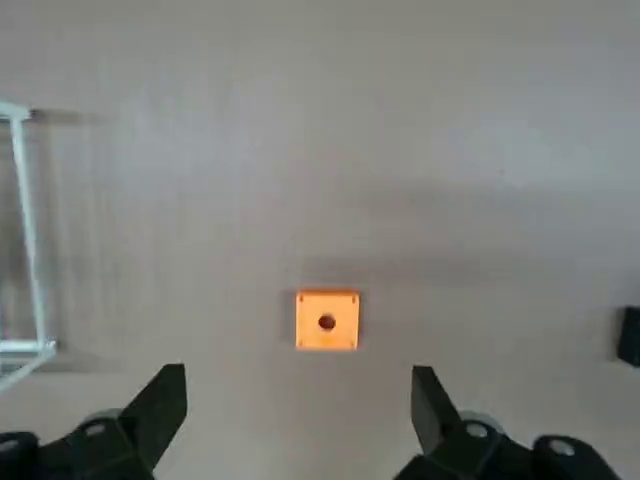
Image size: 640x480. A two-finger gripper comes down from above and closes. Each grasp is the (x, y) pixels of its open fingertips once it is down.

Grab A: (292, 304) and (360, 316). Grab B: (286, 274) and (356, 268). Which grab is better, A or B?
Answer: A

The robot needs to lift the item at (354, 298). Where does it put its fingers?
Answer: [[292, 315], [361, 315]]

